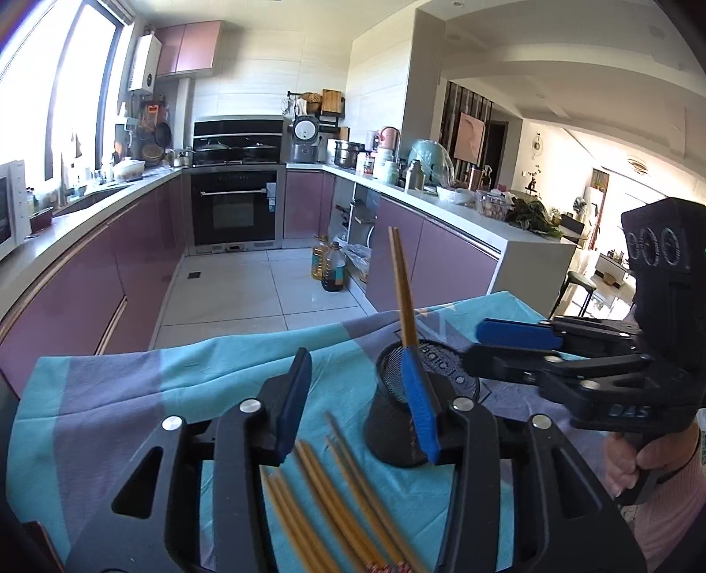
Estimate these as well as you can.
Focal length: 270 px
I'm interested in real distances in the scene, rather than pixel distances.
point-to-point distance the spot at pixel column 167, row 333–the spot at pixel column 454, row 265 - 1.5 m
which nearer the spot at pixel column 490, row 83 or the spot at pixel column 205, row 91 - The spot at pixel column 205, row 91
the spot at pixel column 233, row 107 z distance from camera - 2.0 m
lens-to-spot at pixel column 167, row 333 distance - 1.3 m
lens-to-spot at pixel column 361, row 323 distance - 0.4 m
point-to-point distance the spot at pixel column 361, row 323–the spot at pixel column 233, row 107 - 2.7 m
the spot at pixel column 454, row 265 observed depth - 0.9 m
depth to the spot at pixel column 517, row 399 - 0.3 m
